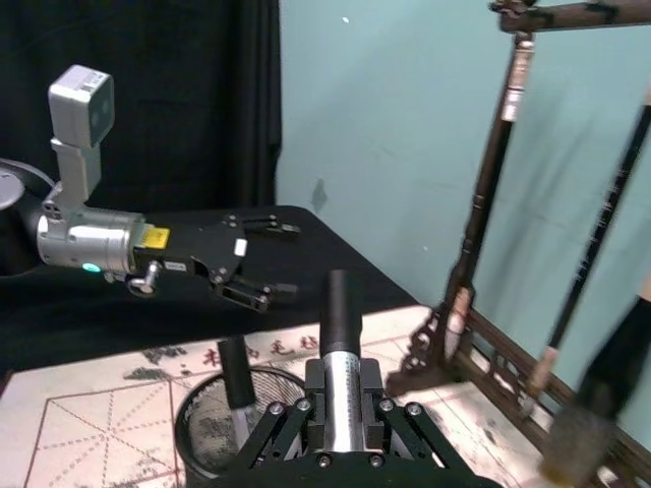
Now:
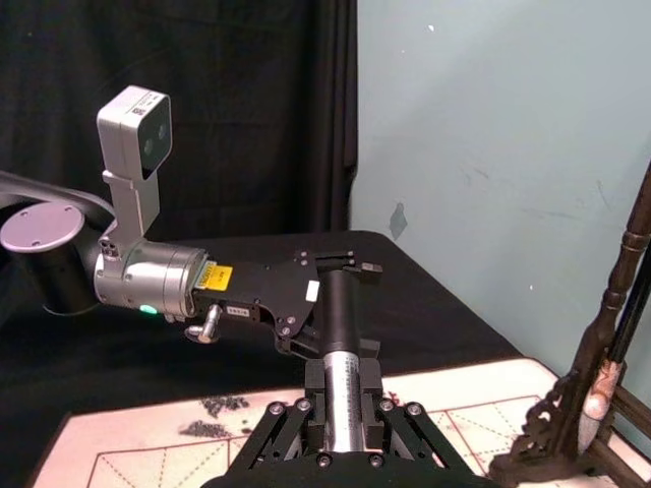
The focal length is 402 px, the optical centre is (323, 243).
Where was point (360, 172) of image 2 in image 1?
[285, 151]
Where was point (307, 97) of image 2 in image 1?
[233, 76]
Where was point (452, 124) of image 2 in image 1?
[364, 108]
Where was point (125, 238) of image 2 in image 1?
[69, 202]
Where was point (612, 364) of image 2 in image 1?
[464, 290]
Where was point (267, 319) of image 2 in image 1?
[201, 273]
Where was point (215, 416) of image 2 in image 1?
[156, 363]
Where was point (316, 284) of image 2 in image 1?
[244, 241]
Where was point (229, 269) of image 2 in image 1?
[166, 231]
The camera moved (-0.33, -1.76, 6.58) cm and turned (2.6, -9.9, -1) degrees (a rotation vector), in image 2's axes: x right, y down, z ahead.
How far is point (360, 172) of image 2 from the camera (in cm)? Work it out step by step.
Same point in image 1: (285, 151)
Lens distortion: small
With the camera's turn undone = (285, 151) rotated by (-2.6, 9.9, 1) degrees = (356, 170)
Shift in x = 356 - 360 = -4 px, too small to triangulate
Estimated depth ≈ 89.2 cm
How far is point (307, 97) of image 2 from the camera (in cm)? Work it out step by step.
Same point in image 1: (233, 76)
Lens distortion: small
With the camera's turn undone = (233, 76) rotated by (-2.6, 9.9, 1) degrees = (307, 100)
Shift in y = 100 - 97 = 3 px, too small to triangulate
Estimated depth ≈ 88.5 cm
